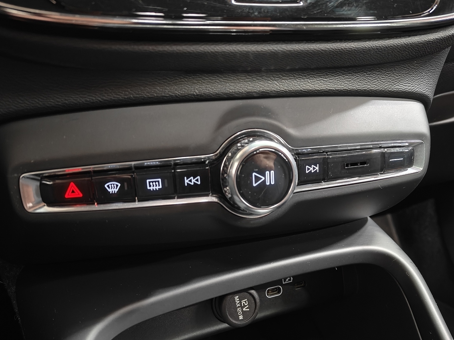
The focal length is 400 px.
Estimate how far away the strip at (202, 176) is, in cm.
22.8
